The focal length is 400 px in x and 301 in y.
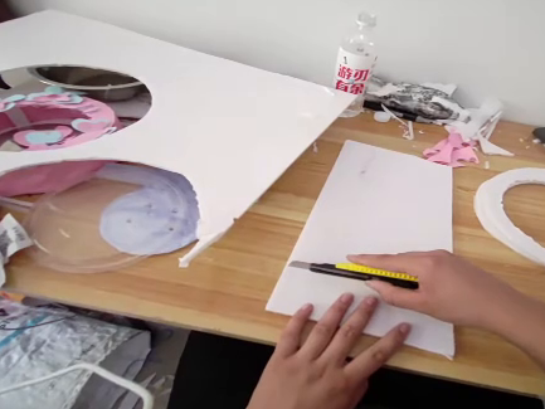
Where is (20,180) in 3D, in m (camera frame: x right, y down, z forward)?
(-0.275, -0.038, 0.494)

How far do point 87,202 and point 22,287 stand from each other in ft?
0.416

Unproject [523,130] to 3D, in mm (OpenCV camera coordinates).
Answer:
(458, -176, 653)

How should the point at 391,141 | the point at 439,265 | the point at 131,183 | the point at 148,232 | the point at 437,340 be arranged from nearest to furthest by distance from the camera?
1. the point at 439,265
2. the point at 437,340
3. the point at 148,232
4. the point at 131,183
5. the point at 391,141

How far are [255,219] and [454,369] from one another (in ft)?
0.939

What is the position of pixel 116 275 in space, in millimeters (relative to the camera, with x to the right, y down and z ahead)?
(-152, 91, 449)

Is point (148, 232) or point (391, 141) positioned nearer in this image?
point (148, 232)

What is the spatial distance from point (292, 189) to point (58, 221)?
266 millimetres

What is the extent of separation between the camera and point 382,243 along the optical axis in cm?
46.4

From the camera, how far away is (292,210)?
1.670ft

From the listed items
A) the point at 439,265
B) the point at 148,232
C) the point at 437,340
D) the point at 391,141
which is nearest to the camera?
the point at 439,265

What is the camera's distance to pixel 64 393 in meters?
0.843

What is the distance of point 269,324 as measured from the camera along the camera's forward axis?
1.316 feet

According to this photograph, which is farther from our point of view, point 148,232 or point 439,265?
point 148,232

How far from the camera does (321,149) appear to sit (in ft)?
1.954

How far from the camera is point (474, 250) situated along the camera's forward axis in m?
0.459

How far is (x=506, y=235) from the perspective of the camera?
1.552 feet

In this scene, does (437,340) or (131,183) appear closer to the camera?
(437,340)

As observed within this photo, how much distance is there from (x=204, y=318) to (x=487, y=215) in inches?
14.75

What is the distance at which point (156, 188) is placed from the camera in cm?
51.7

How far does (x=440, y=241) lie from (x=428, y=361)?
0.170 m

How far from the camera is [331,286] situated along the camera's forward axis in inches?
16.52

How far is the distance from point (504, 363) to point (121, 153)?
1.605ft
